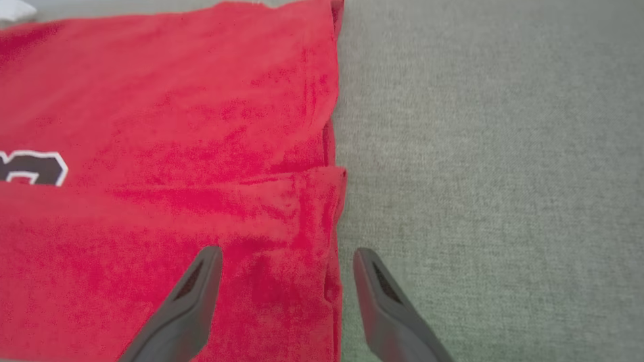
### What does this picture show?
A folded red cloth with a black and white marking lies on a grey-green fabric-like surface, with two dark gripper fingers at the bottom of the view.

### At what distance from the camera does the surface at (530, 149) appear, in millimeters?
about 182 mm

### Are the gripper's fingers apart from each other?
Yes, there is a gap between them.

